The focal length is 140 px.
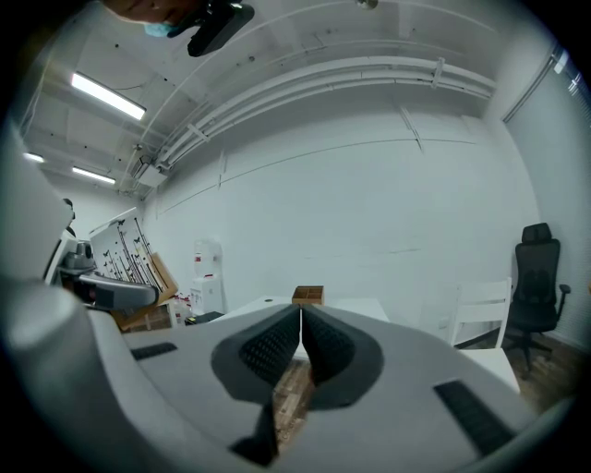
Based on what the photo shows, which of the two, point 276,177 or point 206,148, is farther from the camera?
point 206,148

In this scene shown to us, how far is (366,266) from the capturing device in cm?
110.2

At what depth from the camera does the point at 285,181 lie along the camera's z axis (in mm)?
1458

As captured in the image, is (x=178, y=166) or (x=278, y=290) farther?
(x=178, y=166)

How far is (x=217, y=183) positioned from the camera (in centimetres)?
184.8

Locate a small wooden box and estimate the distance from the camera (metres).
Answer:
(309, 295), 0.889 metres

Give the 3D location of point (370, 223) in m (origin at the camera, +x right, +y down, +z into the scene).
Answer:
(0.639, -0.111, 1.133)

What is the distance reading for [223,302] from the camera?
153.4 cm

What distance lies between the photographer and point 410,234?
100.6 centimetres

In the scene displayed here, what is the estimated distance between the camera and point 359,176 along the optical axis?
1210mm

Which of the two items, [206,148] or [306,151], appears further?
[206,148]

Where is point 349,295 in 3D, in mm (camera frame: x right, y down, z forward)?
(450, 516, 1115)

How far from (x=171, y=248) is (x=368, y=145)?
11.554 ft

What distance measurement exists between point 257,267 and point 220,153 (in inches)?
80.04

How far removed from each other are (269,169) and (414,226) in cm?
163.0

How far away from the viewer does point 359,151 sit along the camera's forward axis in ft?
4.06

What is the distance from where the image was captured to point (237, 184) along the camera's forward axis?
1696 millimetres

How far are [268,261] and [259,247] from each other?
0.19 m
